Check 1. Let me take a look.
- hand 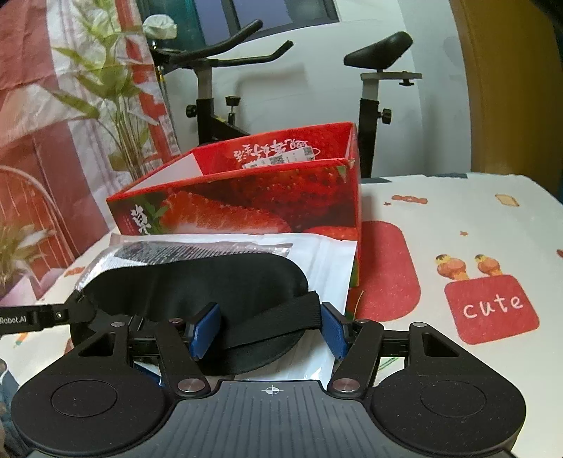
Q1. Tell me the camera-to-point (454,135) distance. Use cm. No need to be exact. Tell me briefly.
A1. It's about 58 cm away.

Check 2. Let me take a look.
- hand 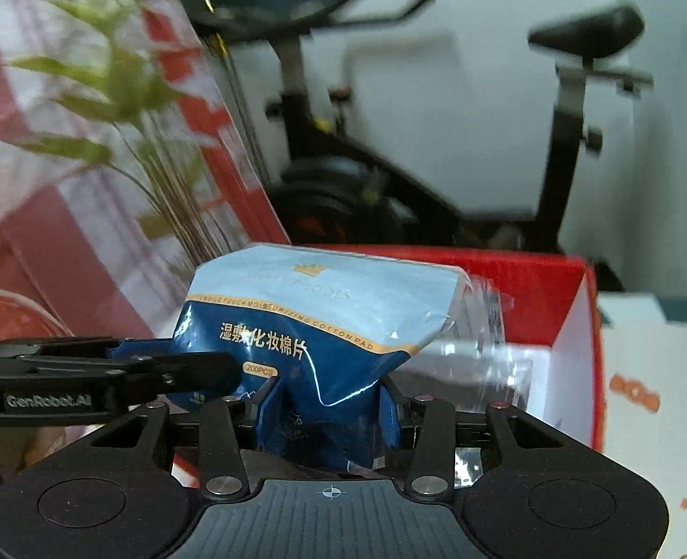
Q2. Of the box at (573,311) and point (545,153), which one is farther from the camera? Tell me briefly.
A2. I think point (545,153).

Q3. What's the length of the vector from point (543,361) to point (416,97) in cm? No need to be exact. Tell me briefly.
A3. Approximately 83 cm.

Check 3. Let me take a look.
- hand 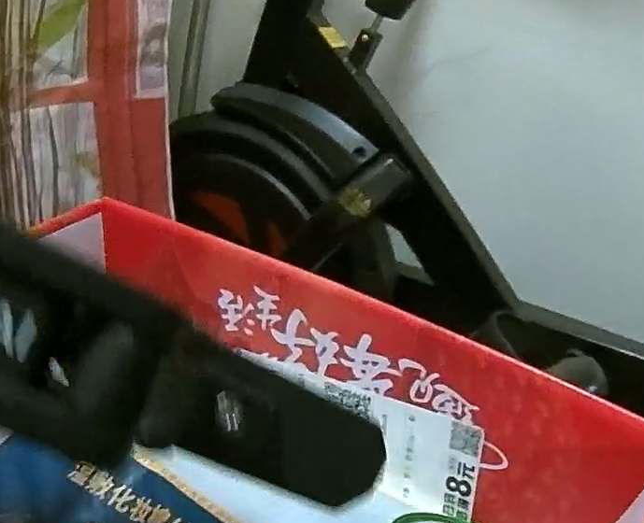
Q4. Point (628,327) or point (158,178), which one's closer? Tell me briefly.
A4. I'd say point (158,178).

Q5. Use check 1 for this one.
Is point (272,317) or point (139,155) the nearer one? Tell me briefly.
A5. Point (272,317) is closer to the camera.

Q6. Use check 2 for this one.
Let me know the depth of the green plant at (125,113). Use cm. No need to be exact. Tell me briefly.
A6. Around 45 cm.

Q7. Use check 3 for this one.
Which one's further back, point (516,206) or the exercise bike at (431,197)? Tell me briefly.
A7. Point (516,206) is farther.

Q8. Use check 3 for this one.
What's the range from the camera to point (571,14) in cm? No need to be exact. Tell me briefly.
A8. That's 88 cm.

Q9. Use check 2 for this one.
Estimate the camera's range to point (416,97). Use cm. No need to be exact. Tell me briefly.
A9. Roughly 86 cm.

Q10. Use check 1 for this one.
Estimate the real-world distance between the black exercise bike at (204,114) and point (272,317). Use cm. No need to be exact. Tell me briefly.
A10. Approximately 94 cm.

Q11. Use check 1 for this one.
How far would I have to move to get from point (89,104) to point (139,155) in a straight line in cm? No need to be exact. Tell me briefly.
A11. About 23 cm, straight-line.

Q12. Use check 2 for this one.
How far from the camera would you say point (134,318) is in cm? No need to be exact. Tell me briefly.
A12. Looks like 50 cm.

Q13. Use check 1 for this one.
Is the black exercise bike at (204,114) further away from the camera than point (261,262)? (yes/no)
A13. yes

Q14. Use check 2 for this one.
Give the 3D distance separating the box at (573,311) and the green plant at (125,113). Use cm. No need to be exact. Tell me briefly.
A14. About 65 cm, straight-line.

